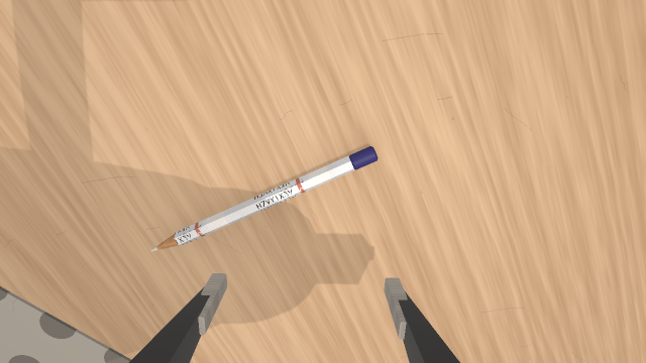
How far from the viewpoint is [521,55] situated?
17.1 centimetres

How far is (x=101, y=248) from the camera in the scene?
197 millimetres

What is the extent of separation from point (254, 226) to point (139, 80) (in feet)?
0.339

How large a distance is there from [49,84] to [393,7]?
0.613 ft

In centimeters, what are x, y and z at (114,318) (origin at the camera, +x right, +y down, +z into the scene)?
(-14.0, 9.2, 21.2)

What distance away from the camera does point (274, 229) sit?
0.645 feet

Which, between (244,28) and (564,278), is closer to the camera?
(244,28)

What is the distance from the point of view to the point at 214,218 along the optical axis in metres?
0.186

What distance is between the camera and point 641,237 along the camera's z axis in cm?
20.5

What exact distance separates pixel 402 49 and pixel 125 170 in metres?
0.171

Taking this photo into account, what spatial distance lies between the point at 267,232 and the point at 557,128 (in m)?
0.183

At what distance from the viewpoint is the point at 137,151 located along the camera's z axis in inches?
7.11

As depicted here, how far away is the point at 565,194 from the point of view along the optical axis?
19.5 centimetres

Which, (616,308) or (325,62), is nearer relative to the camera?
(325,62)

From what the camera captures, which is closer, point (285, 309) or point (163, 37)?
point (163, 37)

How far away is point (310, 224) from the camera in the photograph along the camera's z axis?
19.6cm

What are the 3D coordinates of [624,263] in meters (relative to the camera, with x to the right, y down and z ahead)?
(0.201, 0.055, 0.210)
